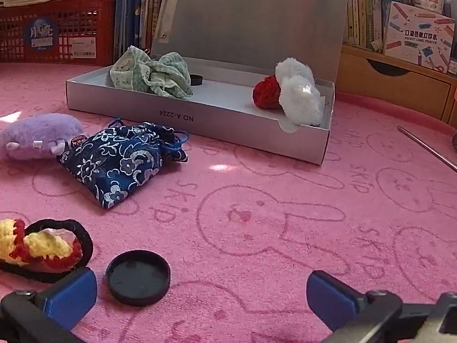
**Question:** Is the black cap at (140, 278) skinnier than 2 cm? (yes/no)
**Answer:** no

**Question:** The green scrunchie is the goal: which vertical direction on screen gets the black cap at (140, 278) there?
**Answer:** up

**Question:** answer left or right: which way must the black cap at (140, 278) move to be horizontally centred in the image?
**Answer:** right

**Question:** For the black cap at (140, 278) to reach the open silver box at (200, 112), which vertical direction in the image does it need to move?
**Answer:** up

**Question:** Thinking about the black cap at (140, 278), would the open silver box at (200, 112) need to go farther away from the camera or closer to the camera to end up in the same spot?
**Answer:** closer

**Question:** Destination is the green scrunchie. Moving the black cap at (140, 278) there: closer to the camera or farther from the camera?
**Answer:** farther

